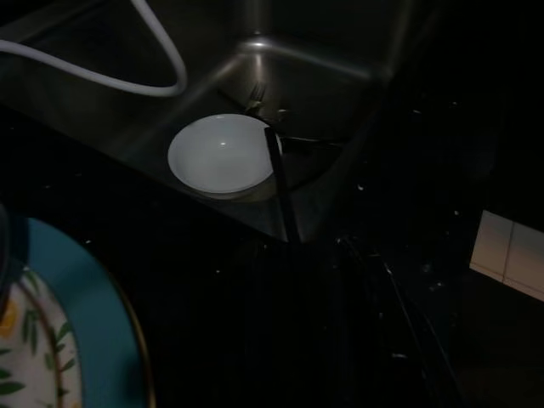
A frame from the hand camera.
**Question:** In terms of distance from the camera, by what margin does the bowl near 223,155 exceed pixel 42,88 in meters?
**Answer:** 0.090 m.

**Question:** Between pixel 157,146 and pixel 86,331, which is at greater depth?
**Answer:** Pixel 157,146.

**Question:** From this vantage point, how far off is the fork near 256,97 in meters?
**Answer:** 0.513 m.

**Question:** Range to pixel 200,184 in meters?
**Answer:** 0.406 m.

